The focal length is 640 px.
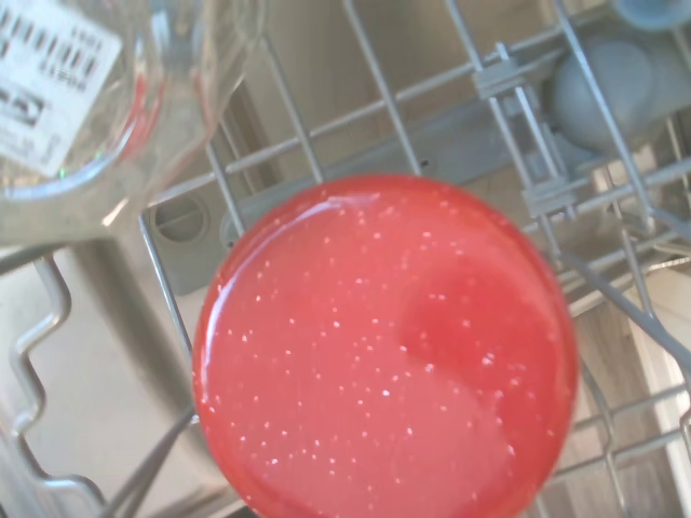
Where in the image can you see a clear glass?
(76, 98)

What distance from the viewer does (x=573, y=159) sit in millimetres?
233

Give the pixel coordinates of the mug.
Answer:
(384, 357)
